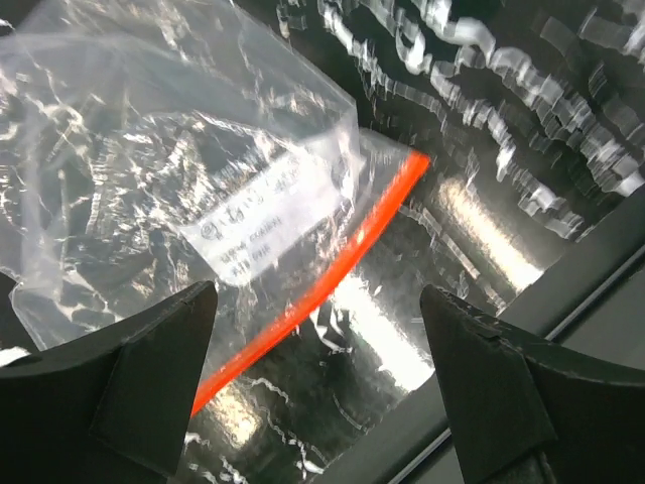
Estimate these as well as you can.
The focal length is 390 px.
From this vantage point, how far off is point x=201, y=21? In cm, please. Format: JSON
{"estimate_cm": 29.1}
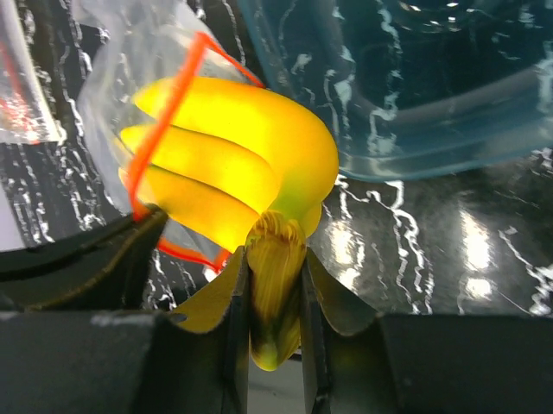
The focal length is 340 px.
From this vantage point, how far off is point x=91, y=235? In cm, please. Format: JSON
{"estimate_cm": 18.6}
